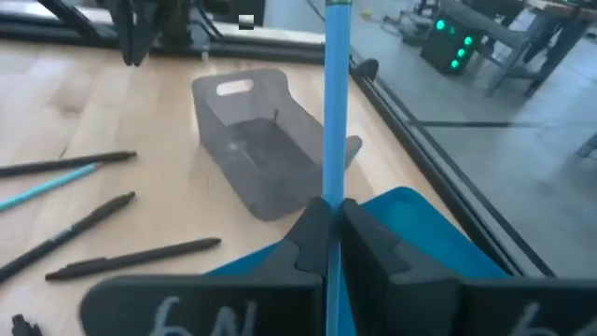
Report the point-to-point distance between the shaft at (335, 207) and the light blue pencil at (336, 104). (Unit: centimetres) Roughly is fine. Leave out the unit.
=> 3
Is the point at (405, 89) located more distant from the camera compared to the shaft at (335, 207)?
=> Yes
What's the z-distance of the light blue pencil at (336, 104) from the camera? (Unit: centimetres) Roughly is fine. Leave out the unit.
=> 9
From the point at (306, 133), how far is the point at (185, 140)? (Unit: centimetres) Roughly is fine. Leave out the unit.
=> 17
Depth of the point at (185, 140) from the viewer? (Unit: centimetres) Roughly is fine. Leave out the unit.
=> 41
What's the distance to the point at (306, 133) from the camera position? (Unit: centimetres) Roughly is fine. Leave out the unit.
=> 44
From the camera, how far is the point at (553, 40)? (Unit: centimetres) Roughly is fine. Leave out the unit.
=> 298
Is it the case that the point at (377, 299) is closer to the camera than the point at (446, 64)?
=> Yes
